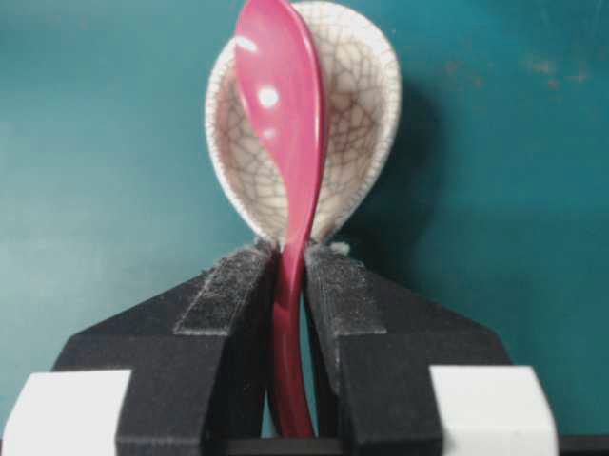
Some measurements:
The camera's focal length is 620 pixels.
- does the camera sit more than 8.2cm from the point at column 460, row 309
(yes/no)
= Yes
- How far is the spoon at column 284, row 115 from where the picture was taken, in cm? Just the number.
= 18.7
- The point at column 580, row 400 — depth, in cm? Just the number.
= 17.5
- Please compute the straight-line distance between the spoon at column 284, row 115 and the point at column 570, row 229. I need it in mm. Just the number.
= 97
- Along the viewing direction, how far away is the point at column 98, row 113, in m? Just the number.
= 0.236
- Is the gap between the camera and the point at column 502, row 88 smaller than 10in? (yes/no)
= Yes
